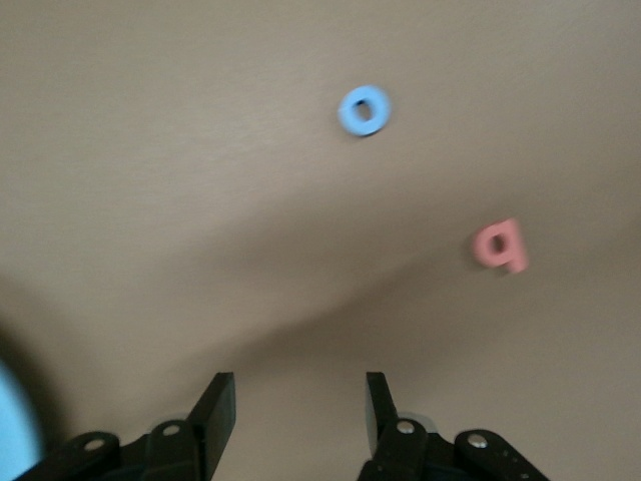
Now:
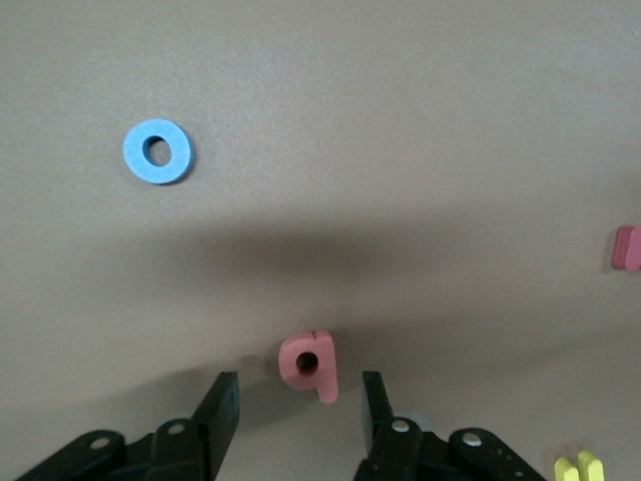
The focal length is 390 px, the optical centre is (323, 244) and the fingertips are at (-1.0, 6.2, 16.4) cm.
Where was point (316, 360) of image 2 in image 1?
[505, 239]
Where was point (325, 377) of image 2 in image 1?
[514, 250]
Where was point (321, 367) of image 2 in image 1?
[509, 244]
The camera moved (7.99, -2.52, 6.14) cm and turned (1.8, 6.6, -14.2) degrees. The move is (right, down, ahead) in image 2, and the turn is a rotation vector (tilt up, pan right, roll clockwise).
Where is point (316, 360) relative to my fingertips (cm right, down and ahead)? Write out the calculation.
Match in image 1: (505, 239)
Lens distortion: small
With the camera's turn undone = (505, 239) rotated by (-1.8, -6.6, 14.2) degrees = (448, 289)
Parallax in x = 448 - 316 = 132 px
Pixels from centre = 448 - 323 = 125 px
Depth = (focal length * move right - pixels from centre * move ahead) / parallax = (390 * 7.99 - 125 * 6.14) / 132 = (3116.1 - 767.5) / 132 = 2348.6 / 132 = 17.8 cm
Right of the camera = (x - centre x) * depth / focal length = (316 - 323) * 17.8 / 390 = -0.3 cm
Down from the camera = (y - centre y) * depth / focal length = (360 - 244) * 17.8 / 390 = 5.3 cm
From the fingertips = (right, down, depth) - fingertips = (-0.3, 5.3, 17.8) - (-1.0, 6.2, 16.4) = (0.7, -0.9, 1.4) cm
Between the fingers? maybe
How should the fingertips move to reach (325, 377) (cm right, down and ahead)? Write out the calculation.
Match in image 1: (514, 250)
Lens distortion: small
With the camera's turn undone = (514, 250) rotated by (-1.8, -6.6, 14.2) degrees = (454, 301)
Parallax in x = 454 - 325 = 129 px
Pixels from centre = 454 - 323 = 131 px
Depth = (focal length * move right - pixels from centre * move ahead) / parallax = (390 * 7.99 - 131 * 6.14) / 129 = (3116.1 - 804.34) / 129 = 2311.76 / 129 = 17.9 cm
Right of the camera = (x - centre x) * depth / focal length = (325 - 323) * 17.9 / 390 = 0.1 cm
Down from the camera = (y - centre y) * depth / focal length = (377 - 244) * 17.9 / 390 = 6.1 cm
From the fingertips = (right, down, depth) - fingertips = (0.1, 6.1, 17.9) - (-1.0, 6.2, 16.4) = (1.1, -0.1, 1.5) cm
Between the fingers? no
